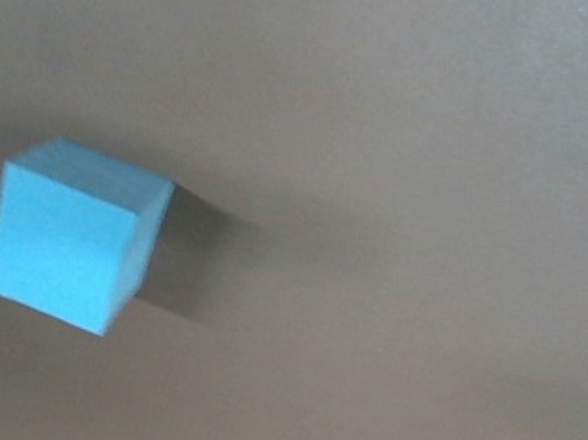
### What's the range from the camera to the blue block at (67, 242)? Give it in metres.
0.306 metres.

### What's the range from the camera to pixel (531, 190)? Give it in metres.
0.343 metres.

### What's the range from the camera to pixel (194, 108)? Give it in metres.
0.349 metres.

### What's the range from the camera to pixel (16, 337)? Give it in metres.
0.394 metres.

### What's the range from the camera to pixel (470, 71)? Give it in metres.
0.331 metres.

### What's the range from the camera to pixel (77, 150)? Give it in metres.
0.349 metres.

